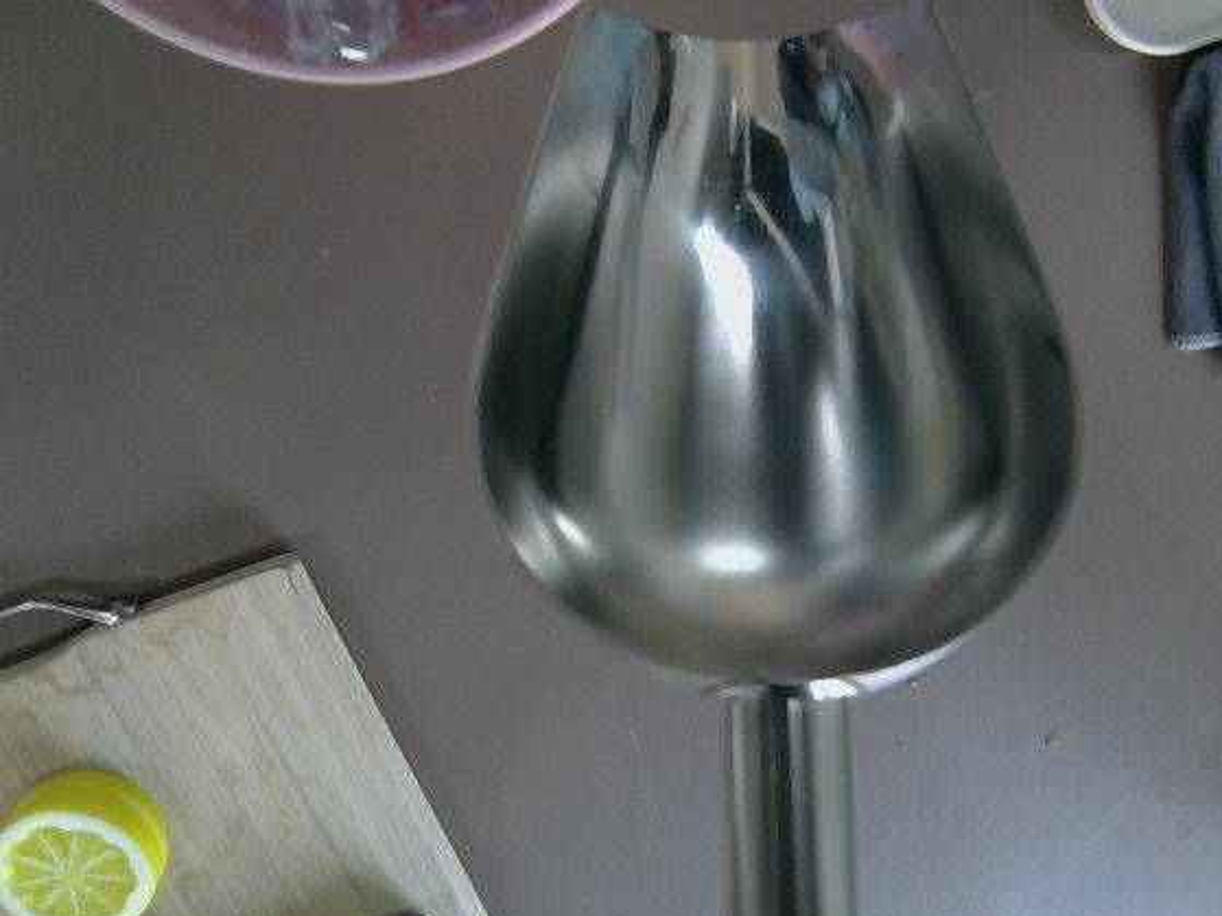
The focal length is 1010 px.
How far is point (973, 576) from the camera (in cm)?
12.8
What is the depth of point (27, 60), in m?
0.33
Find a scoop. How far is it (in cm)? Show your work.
Location: (774, 409)
Endpoints: (499, 526), (1052, 526)
Apparent span = 1052 − 499 = 553 px
True span ≈ 7.5 cm
Distance from the camera = focal length × true span / apparent span = 1010 × 7.5 / 553 = 13.7 cm
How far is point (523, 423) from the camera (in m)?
0.14
